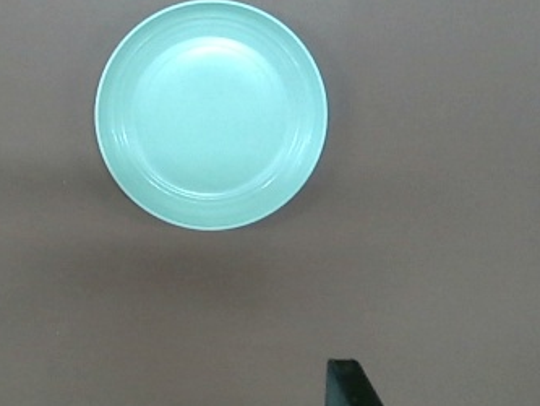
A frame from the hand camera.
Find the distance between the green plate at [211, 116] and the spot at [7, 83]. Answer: 18.3cm
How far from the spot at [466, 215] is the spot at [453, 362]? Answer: 14.4cm
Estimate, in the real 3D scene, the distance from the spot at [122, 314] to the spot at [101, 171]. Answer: 13.6cm
